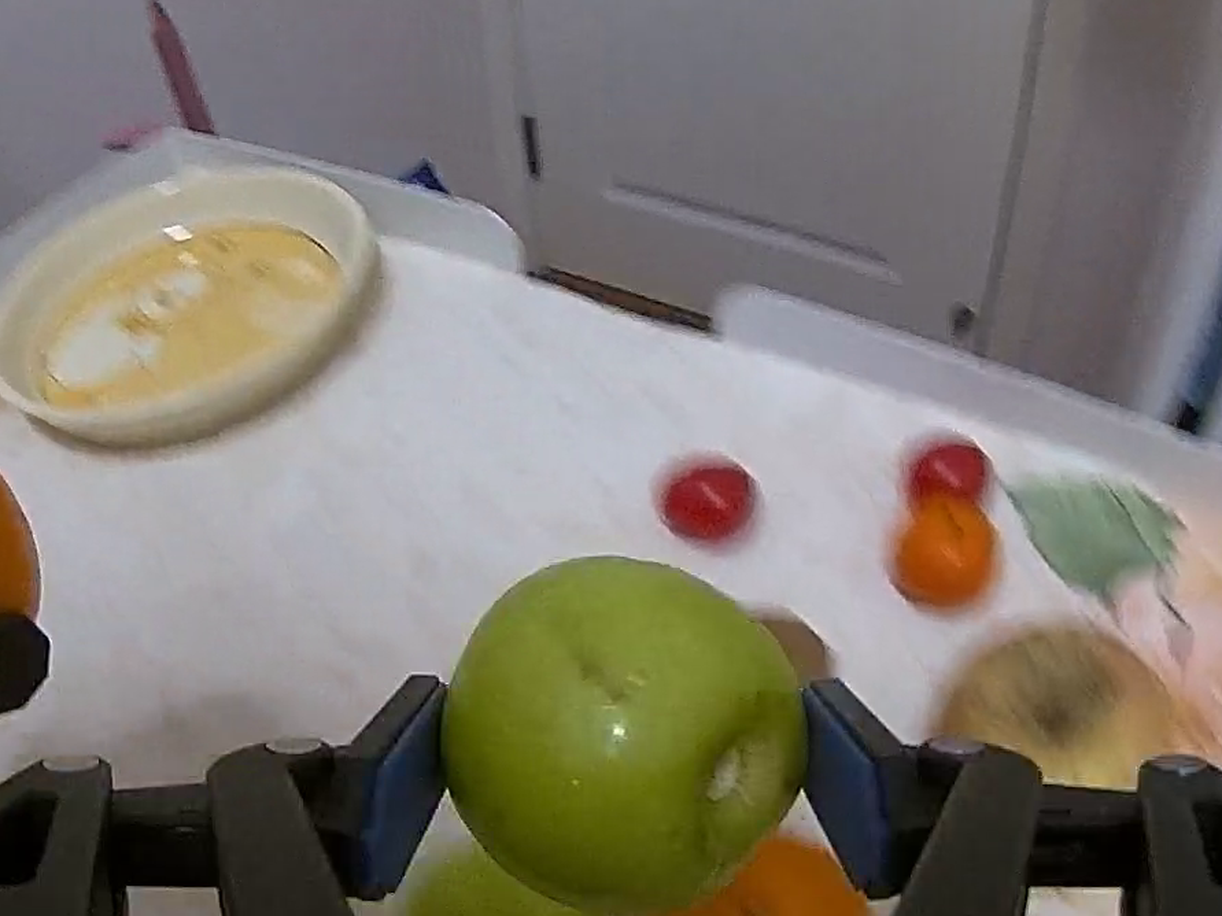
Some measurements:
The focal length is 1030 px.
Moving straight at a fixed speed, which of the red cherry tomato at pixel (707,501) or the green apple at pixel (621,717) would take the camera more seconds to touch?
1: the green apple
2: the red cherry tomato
2
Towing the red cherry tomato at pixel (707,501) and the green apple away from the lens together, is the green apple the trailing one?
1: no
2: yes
2
